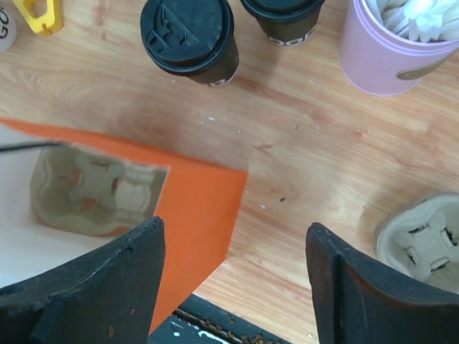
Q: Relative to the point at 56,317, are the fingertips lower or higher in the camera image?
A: Higher
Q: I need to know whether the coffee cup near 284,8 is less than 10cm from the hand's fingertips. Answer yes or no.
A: No
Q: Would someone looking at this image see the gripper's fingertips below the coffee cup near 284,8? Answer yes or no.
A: Yes
